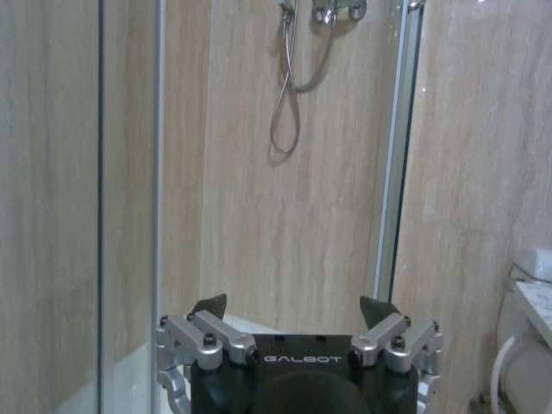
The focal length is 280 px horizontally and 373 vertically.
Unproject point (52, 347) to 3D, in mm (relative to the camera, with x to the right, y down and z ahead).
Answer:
(-588, 268, 725)

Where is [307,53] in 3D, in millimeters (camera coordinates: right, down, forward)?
(113, -472, 1131)

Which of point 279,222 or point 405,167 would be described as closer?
point 405,167

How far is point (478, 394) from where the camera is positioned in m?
0.993

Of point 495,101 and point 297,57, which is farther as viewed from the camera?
point 297,57

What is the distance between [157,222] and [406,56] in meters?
0.617

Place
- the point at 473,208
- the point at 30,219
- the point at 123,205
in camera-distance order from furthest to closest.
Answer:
the point at 473,208, the point at 123,205, the point at 30,219

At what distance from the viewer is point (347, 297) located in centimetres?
111.4

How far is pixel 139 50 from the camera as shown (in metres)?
0.904

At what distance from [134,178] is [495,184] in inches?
48.04

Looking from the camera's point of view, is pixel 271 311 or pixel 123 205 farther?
pixel 271 311

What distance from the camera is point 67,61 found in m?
0.707

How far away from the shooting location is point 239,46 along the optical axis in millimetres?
1215

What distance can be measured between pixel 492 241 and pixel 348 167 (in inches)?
20.87

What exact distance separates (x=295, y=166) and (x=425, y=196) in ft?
1.627

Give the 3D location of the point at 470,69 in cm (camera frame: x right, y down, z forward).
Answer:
(66.1, -36.3, 96.8)

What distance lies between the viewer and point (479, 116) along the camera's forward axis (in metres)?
0.965

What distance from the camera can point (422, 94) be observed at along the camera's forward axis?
100.5cm

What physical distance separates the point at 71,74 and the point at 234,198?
0.662 m

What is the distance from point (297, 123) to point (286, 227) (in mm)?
322

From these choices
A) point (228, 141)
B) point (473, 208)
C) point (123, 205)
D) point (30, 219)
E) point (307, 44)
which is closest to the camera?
point (30, 219)

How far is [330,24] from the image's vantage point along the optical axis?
1.097 m

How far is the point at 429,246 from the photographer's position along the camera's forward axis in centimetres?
102.6
